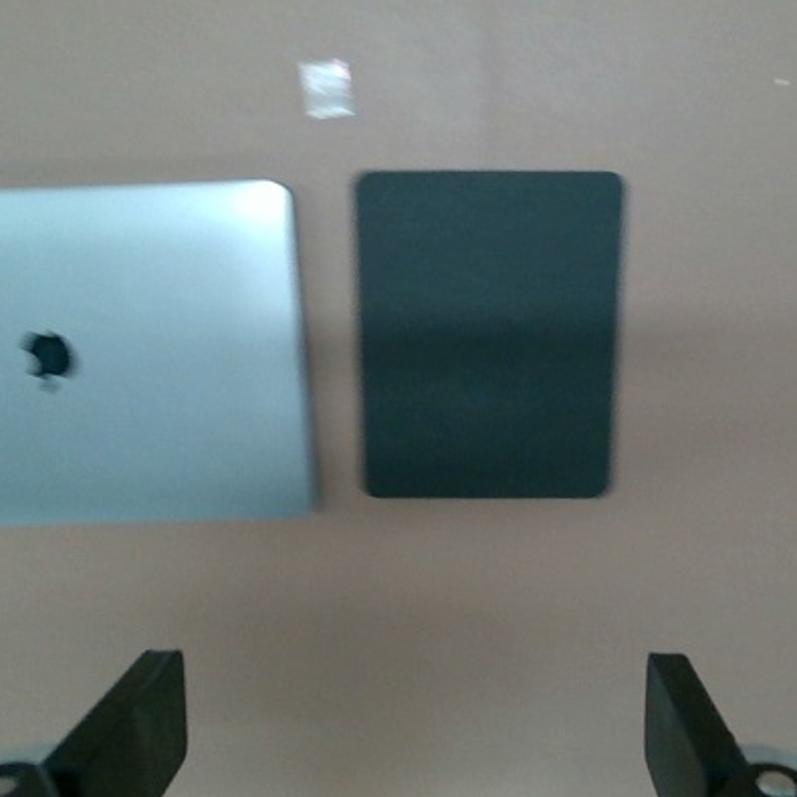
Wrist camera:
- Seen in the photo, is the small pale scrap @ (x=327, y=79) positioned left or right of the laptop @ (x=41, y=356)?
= right
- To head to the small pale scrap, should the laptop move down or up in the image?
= up
